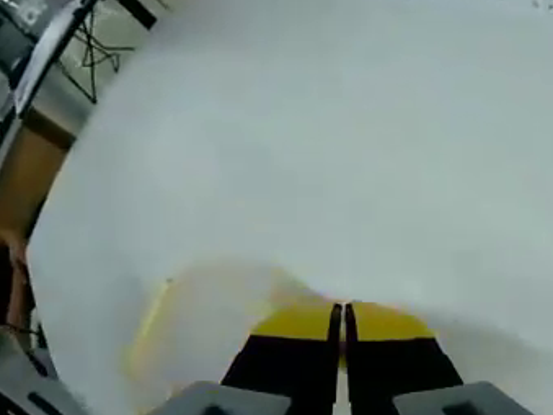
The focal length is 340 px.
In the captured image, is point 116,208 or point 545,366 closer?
point 545,366

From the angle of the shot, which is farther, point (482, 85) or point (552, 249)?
point (482, 85)

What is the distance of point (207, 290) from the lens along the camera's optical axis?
10.29 inches

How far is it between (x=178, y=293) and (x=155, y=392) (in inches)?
3.80

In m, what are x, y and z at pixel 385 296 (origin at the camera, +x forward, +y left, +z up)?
(0.186, -0.060, -0.052)

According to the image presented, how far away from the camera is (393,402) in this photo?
59mm

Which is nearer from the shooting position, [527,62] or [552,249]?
[552,249]

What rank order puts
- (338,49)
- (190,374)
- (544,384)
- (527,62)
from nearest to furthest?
(544,384), (527,62), (190,374), (338,49)

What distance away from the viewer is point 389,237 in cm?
19.7

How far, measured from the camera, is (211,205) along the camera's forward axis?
290mm

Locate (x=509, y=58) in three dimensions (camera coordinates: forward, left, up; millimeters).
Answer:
(181, -159, 100)

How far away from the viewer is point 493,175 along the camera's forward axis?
6.71 inches

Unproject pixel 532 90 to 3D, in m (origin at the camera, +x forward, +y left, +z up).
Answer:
(0.167, -0.162, 0.070)

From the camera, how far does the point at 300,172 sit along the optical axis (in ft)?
0.818

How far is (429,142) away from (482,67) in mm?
70

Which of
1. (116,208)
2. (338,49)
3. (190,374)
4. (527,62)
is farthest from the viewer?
(116,208)

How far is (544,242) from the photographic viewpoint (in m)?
0.143

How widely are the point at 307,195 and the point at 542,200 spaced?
0.153m

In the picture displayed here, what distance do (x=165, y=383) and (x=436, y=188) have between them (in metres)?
0.258

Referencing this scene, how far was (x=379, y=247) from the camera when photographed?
0.198 metres

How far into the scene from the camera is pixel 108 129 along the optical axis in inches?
19.20

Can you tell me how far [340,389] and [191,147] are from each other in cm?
25.6

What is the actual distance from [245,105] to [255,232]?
12.9cm
